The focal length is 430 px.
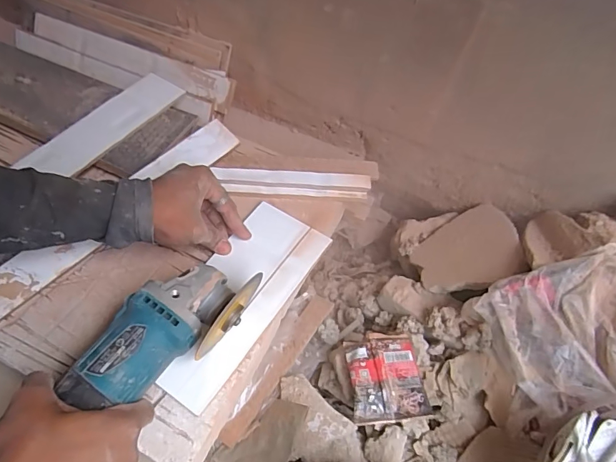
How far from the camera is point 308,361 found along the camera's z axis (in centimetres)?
60.8

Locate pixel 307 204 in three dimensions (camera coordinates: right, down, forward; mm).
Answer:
(-5, -32, 551)

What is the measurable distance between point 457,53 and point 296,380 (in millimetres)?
442

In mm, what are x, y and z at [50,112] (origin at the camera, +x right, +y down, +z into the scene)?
(-347, -159, 549)

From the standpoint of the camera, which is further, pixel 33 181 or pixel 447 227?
pixel 447 227

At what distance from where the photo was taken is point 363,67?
588 mm

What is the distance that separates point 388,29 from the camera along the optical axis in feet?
1.784

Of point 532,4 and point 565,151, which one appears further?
point 565,151

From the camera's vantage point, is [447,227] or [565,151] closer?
[565,151]

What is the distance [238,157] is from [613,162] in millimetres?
436

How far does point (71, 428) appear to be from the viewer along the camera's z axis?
267 millimetres

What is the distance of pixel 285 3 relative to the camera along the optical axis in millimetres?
562

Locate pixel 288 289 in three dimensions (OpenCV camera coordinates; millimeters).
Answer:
(-23, 66, 469)

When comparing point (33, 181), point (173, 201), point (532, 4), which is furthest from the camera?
point (532, 4)

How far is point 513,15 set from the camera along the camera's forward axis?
0.489 meters

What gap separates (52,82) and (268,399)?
538 mm

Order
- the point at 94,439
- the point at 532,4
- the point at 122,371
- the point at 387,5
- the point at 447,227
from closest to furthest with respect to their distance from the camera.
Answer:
1. the point at 94,439
2. the point at 122,371
3. the point at 532,4
4. the point at 387,5
5. the point at 447,227

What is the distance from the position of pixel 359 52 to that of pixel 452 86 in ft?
0.400

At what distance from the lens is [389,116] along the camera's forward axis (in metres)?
0.628

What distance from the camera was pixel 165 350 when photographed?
13.51 inches

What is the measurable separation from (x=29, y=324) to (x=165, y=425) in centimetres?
18.5

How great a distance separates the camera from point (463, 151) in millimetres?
622

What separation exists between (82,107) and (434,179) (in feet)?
1.692
